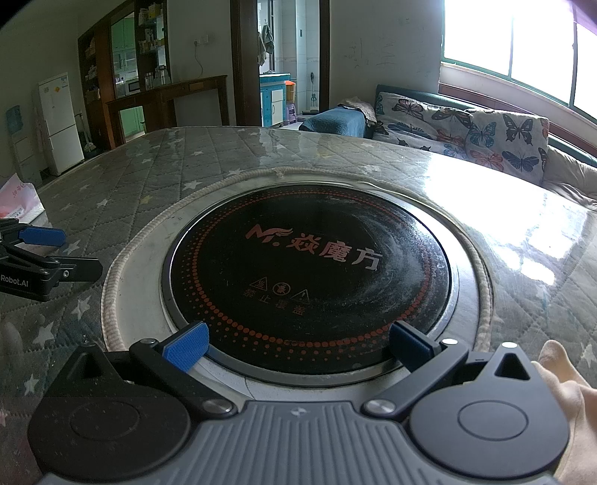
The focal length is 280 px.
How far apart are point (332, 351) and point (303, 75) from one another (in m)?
4.586

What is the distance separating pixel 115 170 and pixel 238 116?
2.148 m

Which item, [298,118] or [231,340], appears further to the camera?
[298,118]

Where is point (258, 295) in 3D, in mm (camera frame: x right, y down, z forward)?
(-26, 23, 181)

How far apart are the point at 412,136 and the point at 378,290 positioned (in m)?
1.519

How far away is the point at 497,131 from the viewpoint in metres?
1.176

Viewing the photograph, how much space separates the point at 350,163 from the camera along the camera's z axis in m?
0.367

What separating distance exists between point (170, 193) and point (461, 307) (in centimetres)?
32.0

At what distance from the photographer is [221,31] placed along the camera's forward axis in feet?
5.656

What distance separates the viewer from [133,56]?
3.176 metres

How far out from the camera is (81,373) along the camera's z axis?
65 millimetres

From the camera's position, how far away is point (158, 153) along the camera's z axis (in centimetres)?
45.3

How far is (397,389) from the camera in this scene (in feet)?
0.213

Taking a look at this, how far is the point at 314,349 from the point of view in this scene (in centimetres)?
14.7

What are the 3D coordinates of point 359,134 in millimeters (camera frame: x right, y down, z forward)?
(327, -663, 1347)

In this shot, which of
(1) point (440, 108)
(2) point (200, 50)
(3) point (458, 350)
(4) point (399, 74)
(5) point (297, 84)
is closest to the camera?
(3) point (458, 350)

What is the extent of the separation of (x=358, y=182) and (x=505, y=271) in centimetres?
19.4

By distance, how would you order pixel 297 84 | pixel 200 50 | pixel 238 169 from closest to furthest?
pixel 238 169 → pixel 200 50 → pixel 297 84

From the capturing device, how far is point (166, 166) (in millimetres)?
385

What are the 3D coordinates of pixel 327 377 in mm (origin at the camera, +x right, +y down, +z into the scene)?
(15, 60, 133)

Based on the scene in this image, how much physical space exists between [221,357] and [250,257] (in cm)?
8.9

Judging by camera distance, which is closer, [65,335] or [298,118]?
[65,335]

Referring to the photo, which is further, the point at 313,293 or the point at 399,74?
the point at 399,74
